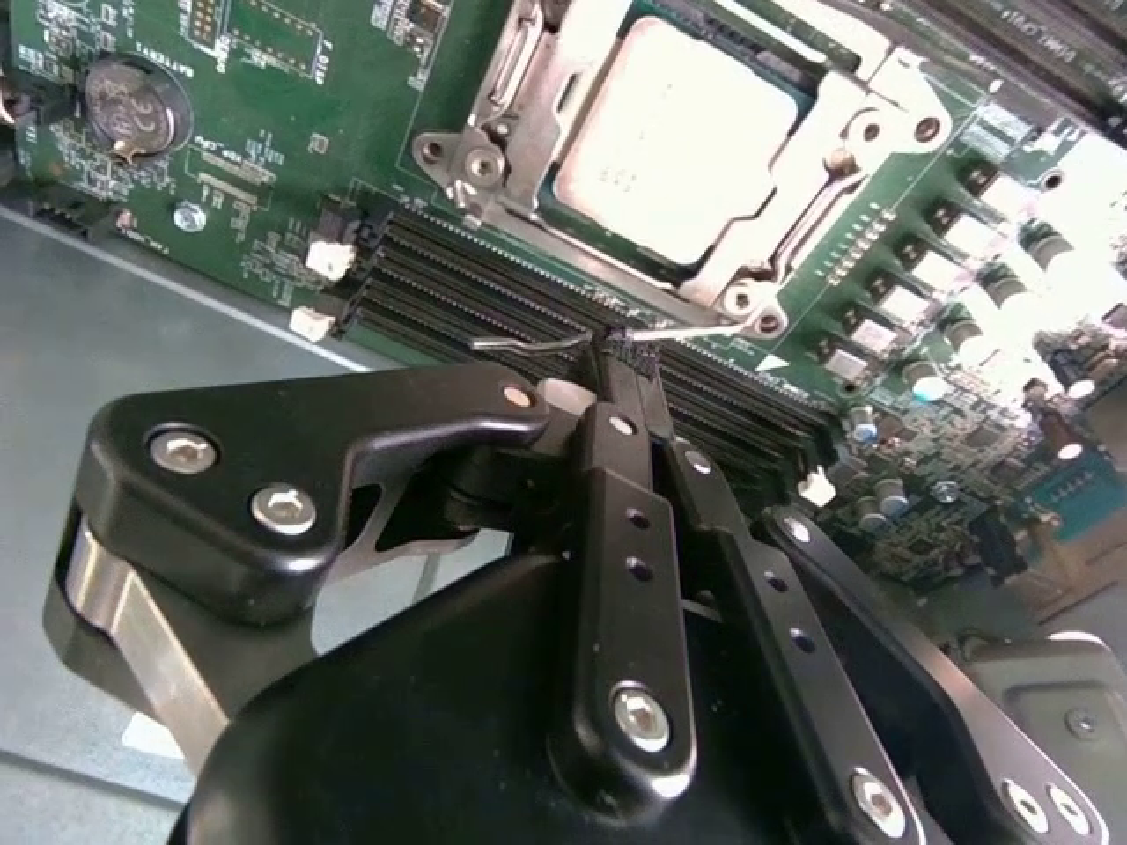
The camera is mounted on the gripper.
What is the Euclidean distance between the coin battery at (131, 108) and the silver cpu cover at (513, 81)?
9.0 centimetres

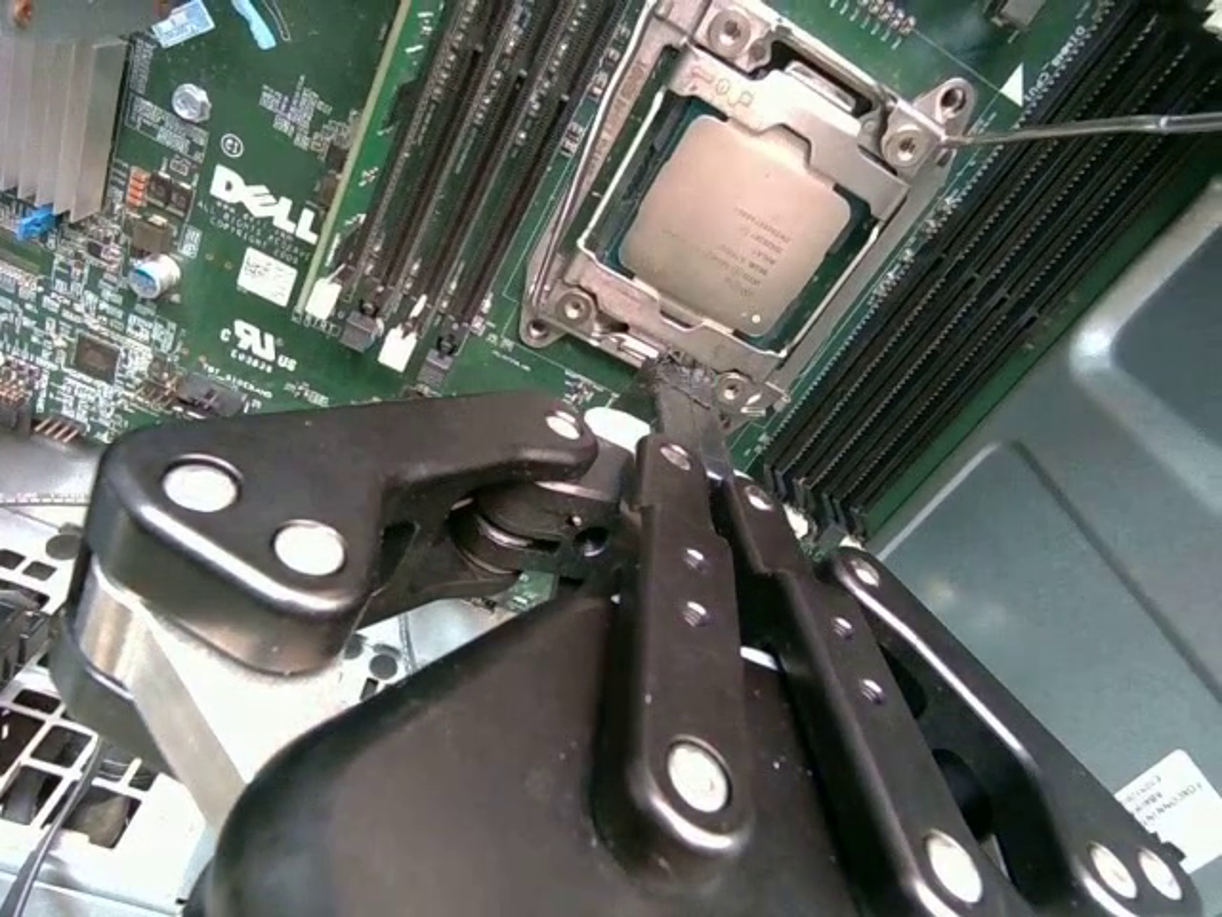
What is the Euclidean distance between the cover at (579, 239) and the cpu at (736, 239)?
3.6 centimetres

